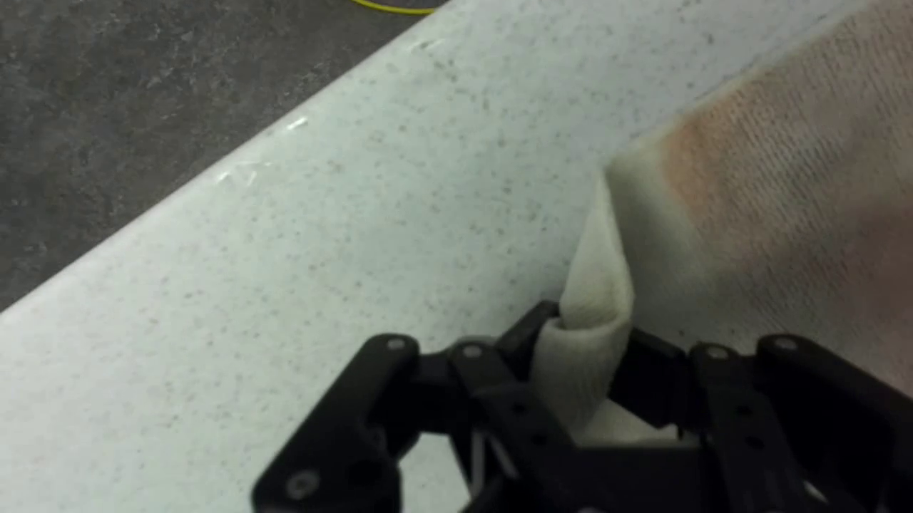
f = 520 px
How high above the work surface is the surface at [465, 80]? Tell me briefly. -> Measured up from the work surface, the surface at [465, 80] is at 0 mm.
